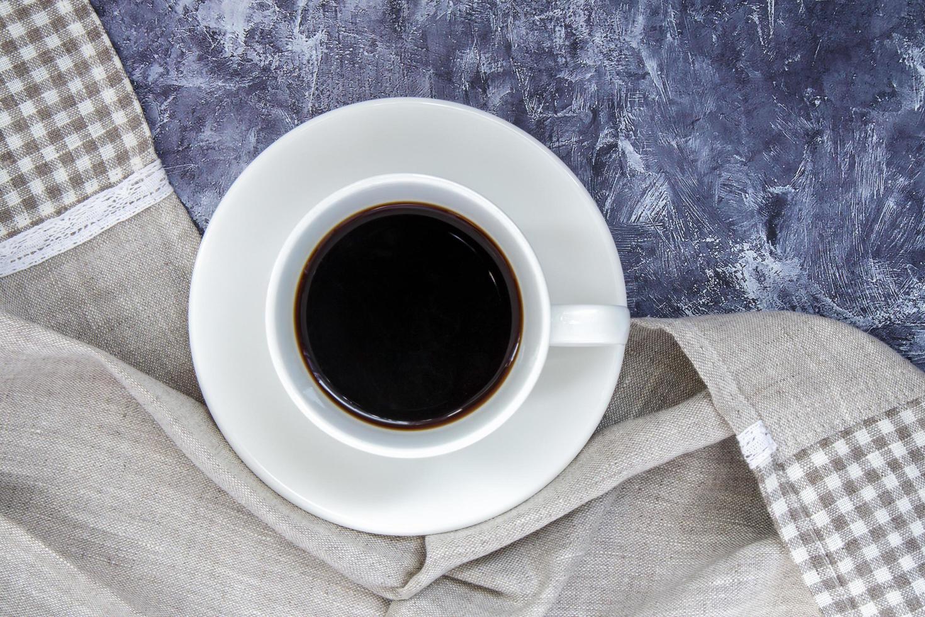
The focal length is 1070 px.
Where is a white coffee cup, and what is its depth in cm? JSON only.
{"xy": [533, 321], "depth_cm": 36.0}
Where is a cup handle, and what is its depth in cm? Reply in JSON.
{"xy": [589, 325], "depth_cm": 34.0}
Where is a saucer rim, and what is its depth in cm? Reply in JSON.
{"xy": [240, 441], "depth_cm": 37.7}
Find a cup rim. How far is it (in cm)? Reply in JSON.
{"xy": [320, 395], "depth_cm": 37.1}
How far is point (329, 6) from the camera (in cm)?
43.3
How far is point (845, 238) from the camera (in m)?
0.441
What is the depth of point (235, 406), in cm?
37.9
